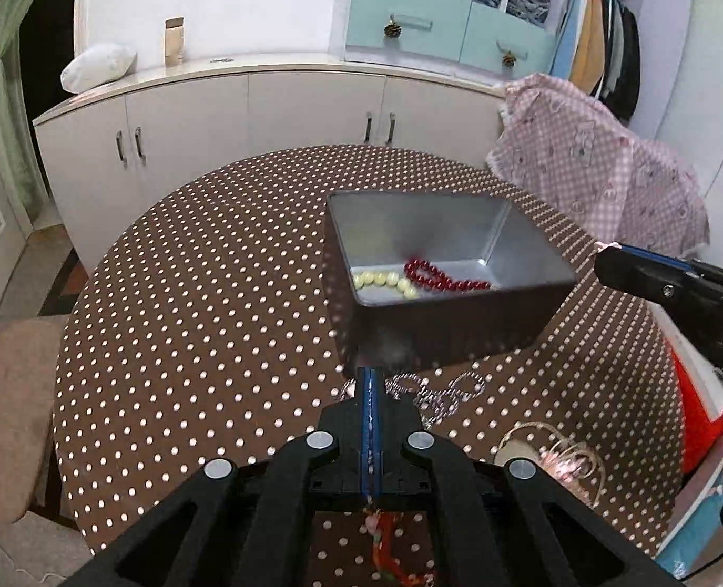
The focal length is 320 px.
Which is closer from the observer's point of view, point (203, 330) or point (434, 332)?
point (434, 332)

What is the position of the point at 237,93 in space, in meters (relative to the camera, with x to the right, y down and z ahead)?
(-0.333, -0.532, 0.701)

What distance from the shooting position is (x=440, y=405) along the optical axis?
174 mm

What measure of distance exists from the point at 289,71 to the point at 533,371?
0.863m

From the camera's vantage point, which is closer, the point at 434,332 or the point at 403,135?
the point at 434,332

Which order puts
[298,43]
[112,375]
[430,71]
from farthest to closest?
[298,43] → [430,71] → [112,375]

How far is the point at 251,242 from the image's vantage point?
0.828ft

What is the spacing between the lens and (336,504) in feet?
0.216

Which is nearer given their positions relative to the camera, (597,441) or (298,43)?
(597,441)

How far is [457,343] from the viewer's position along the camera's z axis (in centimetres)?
17.6

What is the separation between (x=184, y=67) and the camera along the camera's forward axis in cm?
75.4

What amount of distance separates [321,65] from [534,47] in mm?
743

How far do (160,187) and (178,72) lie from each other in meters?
0.363

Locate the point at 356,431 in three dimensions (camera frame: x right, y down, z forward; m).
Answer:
(-0.001, 0.039, 0.086)

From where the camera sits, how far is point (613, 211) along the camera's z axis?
1.947 feet

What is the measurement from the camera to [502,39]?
744 millimetres

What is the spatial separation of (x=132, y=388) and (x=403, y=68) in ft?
3.311

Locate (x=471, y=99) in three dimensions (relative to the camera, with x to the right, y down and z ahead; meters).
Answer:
(0.333, -0.597, 0.827)

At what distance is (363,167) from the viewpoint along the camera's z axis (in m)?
0.371

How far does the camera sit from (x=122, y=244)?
0.775 feet

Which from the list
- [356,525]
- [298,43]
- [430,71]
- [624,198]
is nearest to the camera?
[356,525]

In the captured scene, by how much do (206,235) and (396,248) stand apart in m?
0.161

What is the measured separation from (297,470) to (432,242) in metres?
0.205
